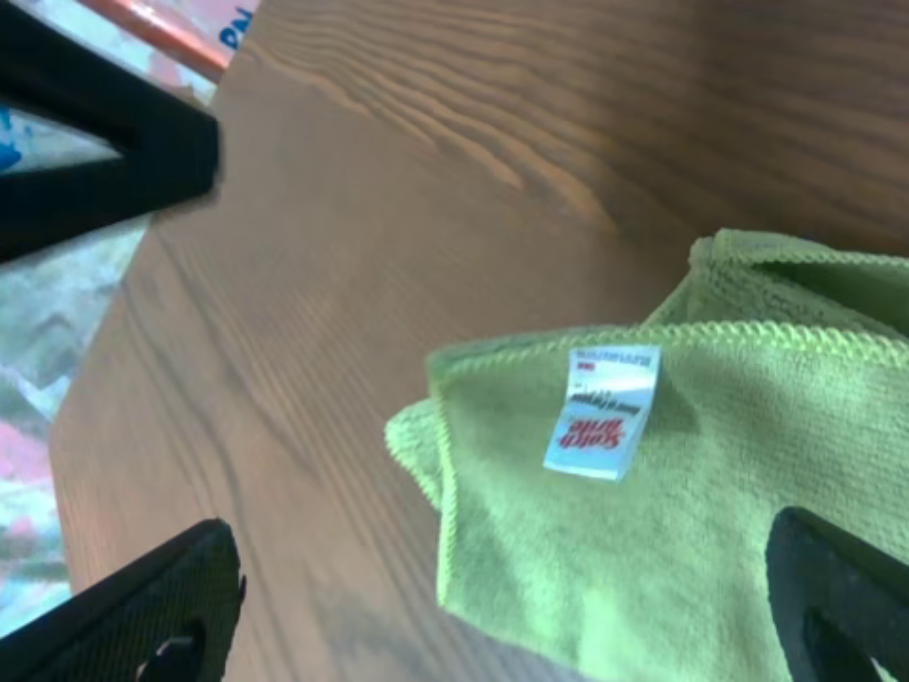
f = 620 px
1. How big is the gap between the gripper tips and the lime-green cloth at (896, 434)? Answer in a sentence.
The gap from the gripper tips to the lime-green cloth is around 0.09 metres.
